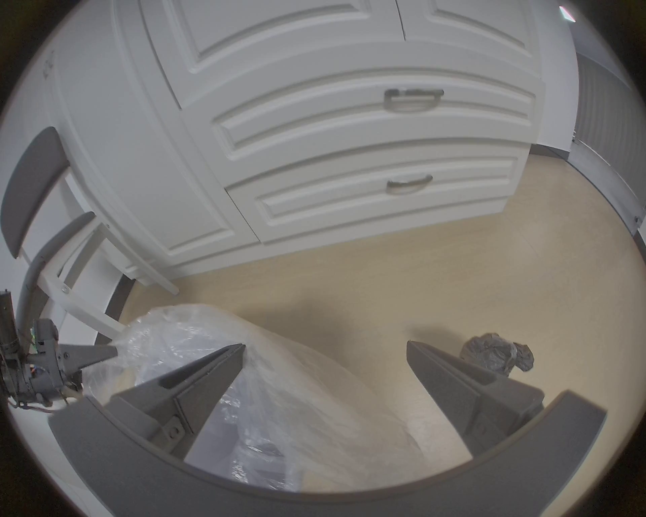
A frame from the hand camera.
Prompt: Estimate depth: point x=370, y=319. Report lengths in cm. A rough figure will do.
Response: About 36 cm.

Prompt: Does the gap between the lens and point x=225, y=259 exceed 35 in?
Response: no

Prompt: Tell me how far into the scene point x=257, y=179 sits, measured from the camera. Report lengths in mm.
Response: Looks like 330 mm.

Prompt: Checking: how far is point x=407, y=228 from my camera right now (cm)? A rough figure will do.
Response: Estimated at 48 cm.

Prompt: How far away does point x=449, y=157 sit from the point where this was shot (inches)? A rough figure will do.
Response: That's 12 in.

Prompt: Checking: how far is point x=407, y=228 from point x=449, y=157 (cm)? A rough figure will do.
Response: Looks like 23 cm.

